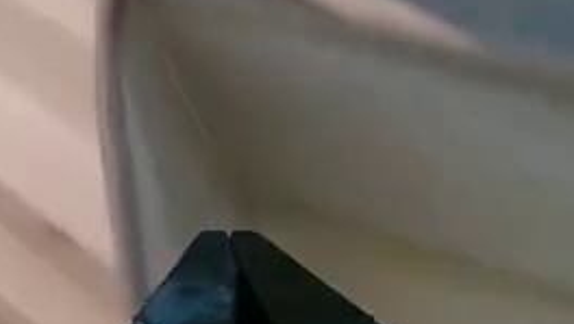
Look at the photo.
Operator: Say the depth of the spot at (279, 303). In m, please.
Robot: 0.08 metres.
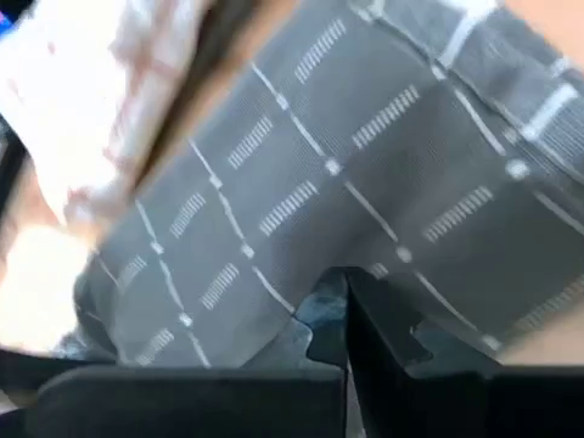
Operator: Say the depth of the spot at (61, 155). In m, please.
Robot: 0.24 metres.
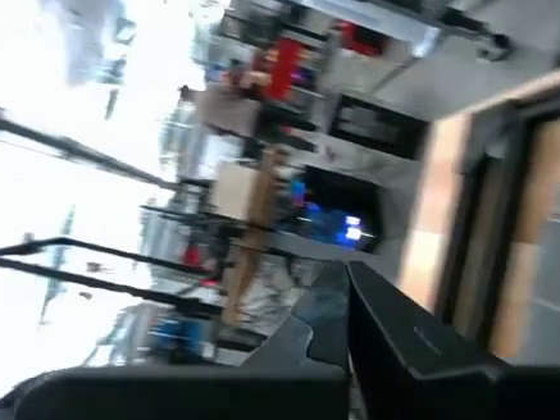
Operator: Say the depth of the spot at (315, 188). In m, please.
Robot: 2.69 metres.
